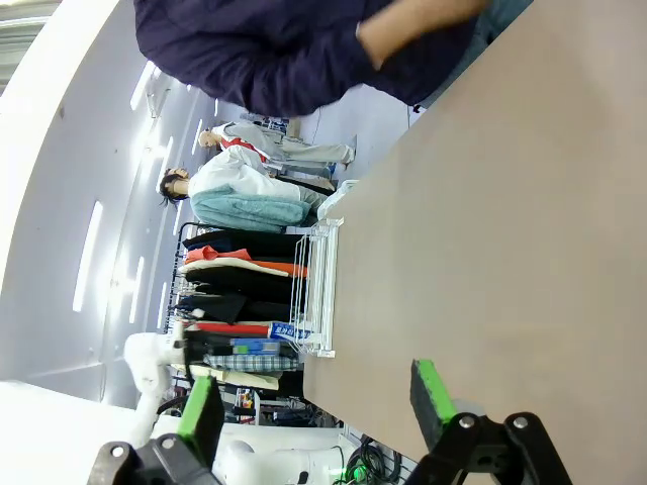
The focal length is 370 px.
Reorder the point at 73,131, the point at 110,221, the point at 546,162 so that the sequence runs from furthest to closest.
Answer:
the point at 110,221, the point at 73,131, the point at 546,162

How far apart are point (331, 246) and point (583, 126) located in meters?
0.887

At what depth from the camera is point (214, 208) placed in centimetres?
217.6

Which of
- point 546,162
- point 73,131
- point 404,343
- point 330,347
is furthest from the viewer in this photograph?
point 73,131

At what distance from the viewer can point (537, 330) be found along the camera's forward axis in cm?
33.7

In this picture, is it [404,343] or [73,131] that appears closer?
[404,343]

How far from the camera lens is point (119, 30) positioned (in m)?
2.945

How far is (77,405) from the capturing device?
1761 millimetres

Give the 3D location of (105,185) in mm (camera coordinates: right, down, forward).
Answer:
(-2385, -702, 3465)

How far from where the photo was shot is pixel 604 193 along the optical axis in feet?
0.890

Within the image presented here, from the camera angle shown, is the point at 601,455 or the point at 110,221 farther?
the point at 110,221

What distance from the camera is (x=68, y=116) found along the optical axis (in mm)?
2576

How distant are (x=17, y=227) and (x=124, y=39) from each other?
2.311 m

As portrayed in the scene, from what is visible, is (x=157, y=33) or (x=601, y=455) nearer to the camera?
(x=601, y=455)

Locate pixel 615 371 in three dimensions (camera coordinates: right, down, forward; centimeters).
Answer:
(25.2, 10.5, 23.2)

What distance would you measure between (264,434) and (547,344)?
5.970ft

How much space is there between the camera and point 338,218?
1136 mm

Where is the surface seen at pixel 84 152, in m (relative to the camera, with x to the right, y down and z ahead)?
(-2.344, -0.955, 2.955)

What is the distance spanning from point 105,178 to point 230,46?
11.911 feet

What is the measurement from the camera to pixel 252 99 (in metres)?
0.606

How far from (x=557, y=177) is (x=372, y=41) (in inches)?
14.16

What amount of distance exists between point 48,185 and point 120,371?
275.3 cm

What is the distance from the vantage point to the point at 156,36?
56.5 cm
